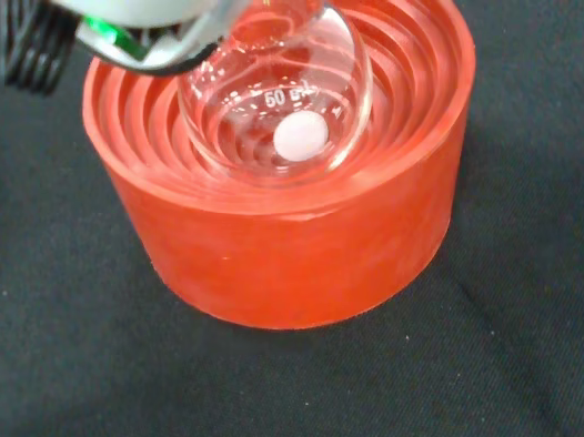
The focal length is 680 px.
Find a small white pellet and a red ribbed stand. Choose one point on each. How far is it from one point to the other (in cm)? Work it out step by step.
Small white pellet: pixel (299, 134), depth: about 15.6 cm
Red ribbed stand: pixel (280, 229), depth: about 14.4 cm
Gap in the image plane: about 2.3 cm
Depth gap = 15.6 - 14.4 = 1.2 cm
Distance = sqrt(gap in the image plane^2 + depth gap^2) = sqrt(2.3^2 + 1.2^2) = 2.6 cm
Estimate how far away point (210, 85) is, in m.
0.16
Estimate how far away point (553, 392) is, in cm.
16.1
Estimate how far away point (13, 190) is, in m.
0.22
